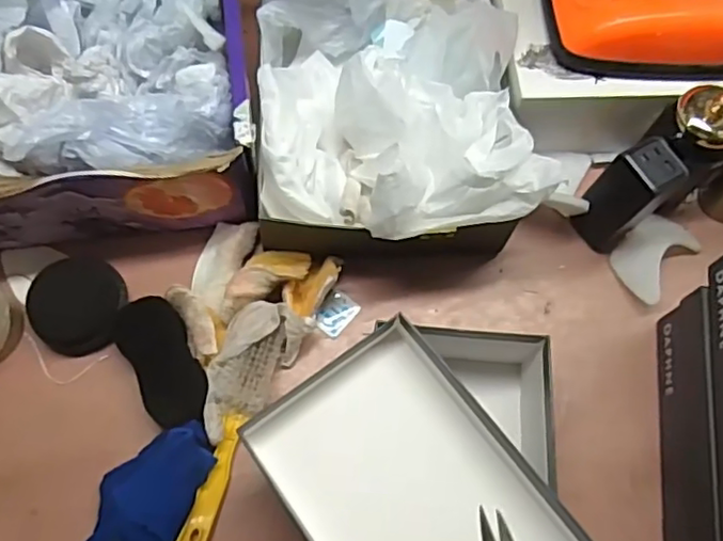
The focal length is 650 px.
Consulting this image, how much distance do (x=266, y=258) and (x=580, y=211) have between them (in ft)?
1.073

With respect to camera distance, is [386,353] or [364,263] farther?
[364,263]

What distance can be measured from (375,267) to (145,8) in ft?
1.154

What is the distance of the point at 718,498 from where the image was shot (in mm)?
530

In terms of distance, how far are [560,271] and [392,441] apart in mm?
283

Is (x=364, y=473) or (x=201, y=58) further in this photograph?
(x=201, y=58)

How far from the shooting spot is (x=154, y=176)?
1.864ft

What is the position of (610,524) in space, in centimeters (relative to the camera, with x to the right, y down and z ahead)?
(23.1, 23.7, 61.2)

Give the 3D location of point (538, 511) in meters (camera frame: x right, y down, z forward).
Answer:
(0.141, 0.192, 0.521)

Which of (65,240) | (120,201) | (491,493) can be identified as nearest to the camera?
(491,493)

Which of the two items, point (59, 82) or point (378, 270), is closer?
point (59, 82)

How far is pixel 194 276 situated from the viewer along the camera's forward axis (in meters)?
0.674

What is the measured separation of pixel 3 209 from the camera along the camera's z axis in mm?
582

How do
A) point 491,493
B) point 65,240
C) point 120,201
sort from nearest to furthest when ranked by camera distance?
1. point 491,493
2. point 120,201
3. point 65,240

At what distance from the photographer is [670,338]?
0.655m

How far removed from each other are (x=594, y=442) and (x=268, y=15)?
547mm

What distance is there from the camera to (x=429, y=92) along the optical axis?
0.647 meters

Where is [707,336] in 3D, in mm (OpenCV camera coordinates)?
(306, 59, 585)

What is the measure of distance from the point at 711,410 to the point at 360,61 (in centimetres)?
43.3

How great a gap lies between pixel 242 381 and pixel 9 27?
37.3cm

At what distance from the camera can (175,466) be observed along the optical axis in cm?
58.0

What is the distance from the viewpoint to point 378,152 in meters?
0.624

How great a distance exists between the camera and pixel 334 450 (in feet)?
1.760
